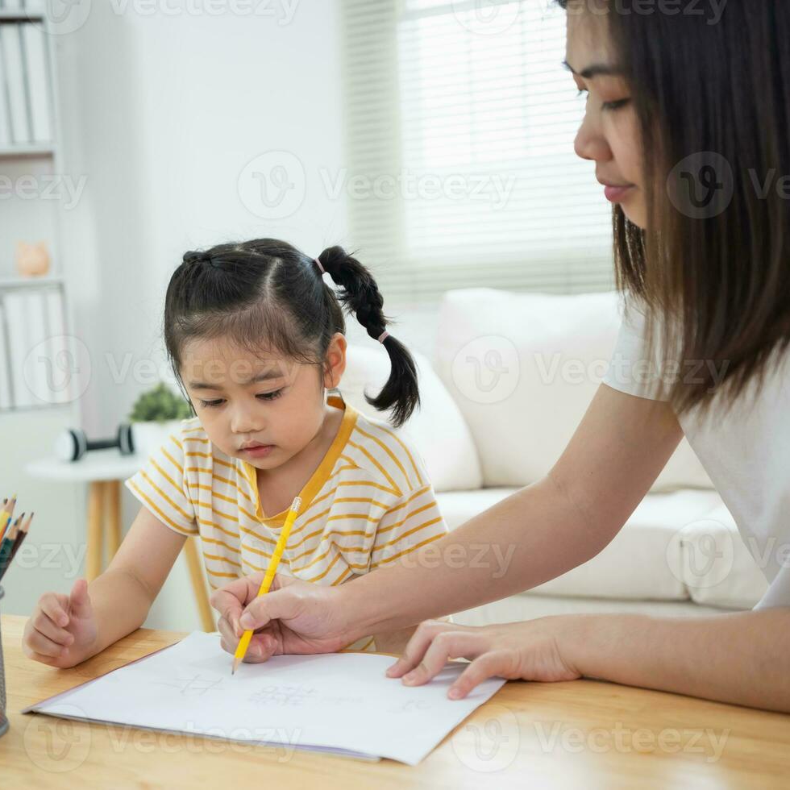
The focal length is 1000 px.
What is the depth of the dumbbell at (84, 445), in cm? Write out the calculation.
Edge pixels: (57, 446), (133, 437)
Real size ≈ 20.2 cm
Size in the image = sqrt((133 - 57)^2 + (446 - 437)^2) = 77 px
Distance from the camera = focal length * real size / size in the image = 1000 * 20.2 / 77 = 262.3 cm
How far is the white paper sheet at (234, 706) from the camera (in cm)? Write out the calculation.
Edge pixels: (28, 712), (501, 682)
Real size ≈ 35.1 cm
Size in the image = sqrt((501 - 28)^2 + (712 - 682)^2) = 474 px
Distance from the camera = focal length * real size / size in the image = 1000 * 35.1 / 474 = 74.1 cm
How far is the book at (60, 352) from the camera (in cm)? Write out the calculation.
Edge pixels: (56, 288), (61, 402)
Real size ≈ 33.7 cm
Size in the image = sqrt((61 - 56)^2 + (402 - 288)^2) = 114 px
Distance from the camera = focal length * real size / size in the image = 1000 * 33.7 / 114 = 295.6 cm
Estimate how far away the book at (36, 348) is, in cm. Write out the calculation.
Edge pixels: (37, 292), (37, 401)
Real size ≈ 31.8 cm
Size in the image = 401 - 292 = 109 px
Distance from the camera = focal length * real size / size in the image = 1000 * 31.8 / 109 = 291.7 cm
